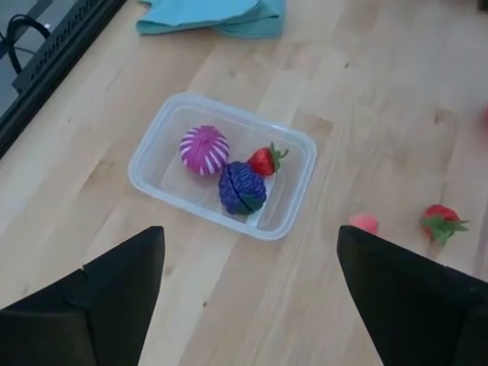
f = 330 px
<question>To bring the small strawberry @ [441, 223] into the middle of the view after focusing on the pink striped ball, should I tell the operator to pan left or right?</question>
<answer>right</answer>
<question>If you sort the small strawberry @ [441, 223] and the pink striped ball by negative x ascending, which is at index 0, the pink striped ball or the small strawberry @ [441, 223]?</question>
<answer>the small strawberry</answer>
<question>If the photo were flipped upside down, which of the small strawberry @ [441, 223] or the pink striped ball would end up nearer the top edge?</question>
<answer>the small strawberry</answer>
